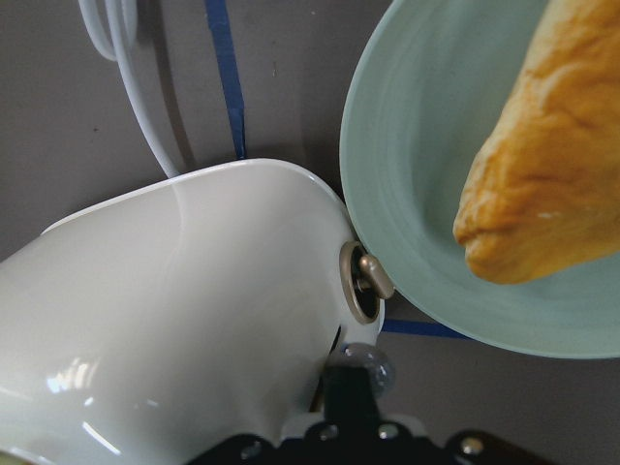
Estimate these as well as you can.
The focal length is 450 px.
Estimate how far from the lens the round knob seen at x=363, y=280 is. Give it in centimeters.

21 centimeters.

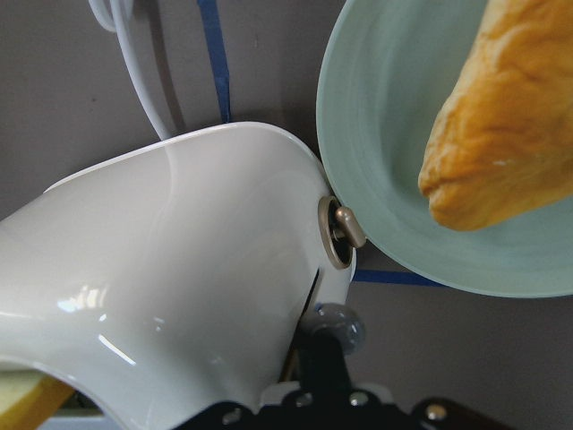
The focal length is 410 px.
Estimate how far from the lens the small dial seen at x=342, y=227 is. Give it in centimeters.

21 centimeters.

